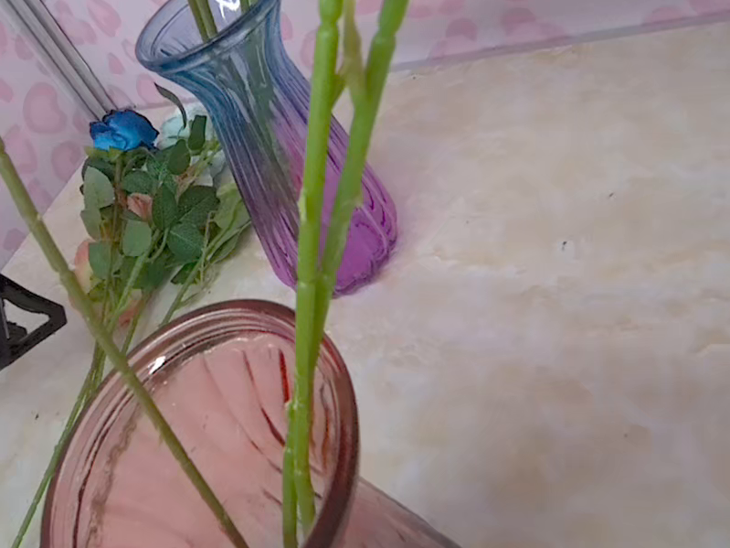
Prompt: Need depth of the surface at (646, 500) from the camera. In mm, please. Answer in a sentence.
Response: The photo places the surface at (646, 500) at a depth of 331 millimetres.

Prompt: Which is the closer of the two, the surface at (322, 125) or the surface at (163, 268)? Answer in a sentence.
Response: Of the two, the surface at (322, 125) and the surface at (163, 268), the one nearest the camera is the surface at (322, 125).

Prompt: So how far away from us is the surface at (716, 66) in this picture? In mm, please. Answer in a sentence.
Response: The distance between the lens and the surface at (716, 66) is 489 millimetres.

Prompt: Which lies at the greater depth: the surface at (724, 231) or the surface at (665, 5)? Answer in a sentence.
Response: Ranking the surface at (724, 231) and the surface at (665, 5) by depth, the farther comes out as the surface at (665, 5).

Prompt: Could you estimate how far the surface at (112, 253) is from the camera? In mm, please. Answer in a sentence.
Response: The surface at (112, 253) appears at a camera distance of 539 millimetres.

